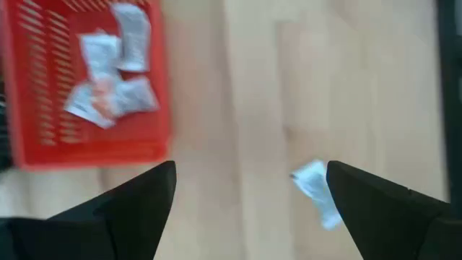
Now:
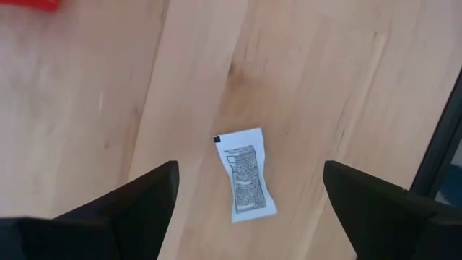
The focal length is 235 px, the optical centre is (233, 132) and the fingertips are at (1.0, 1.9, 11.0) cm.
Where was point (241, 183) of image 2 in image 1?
[321, 200]
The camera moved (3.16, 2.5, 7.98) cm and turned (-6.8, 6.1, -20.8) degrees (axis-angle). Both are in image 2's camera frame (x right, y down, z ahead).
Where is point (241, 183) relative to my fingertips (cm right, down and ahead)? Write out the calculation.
Match in image 1: (321, 200)
Lens distortion: small
Without the rotation = (321, 200) rotated by (6.8, -6.1, 20.8) degrees = (269, 190)
Disparity in x = 269 - 241 = 28 px
Pixels from centre = 269 - 233 = 36 px
Depth = (focal length · move right - pixels from centre · move ahead) / disparity = (235 · 3.16 - 36 · 7.98) / 28 = (742.6 - 287.28) / 28 = 455.32 / 28 = 16.3 cm
Right of the camera = (x - centre x) · depth / focal length = (241 - 233) · 16.3 / 235 = 0.6 cm
Down from the camera = (y - centre y) · depth / focal length = (183 - 132) · 16.3 / 235 = 3.5 cm
Offset = (right, down, depth) - fingertips = (0.6, 3.5, 16.3) - (1.0, 1.9, 11.0) = (-0.4, 1.6, 5.3) cm
Between the fingers? no
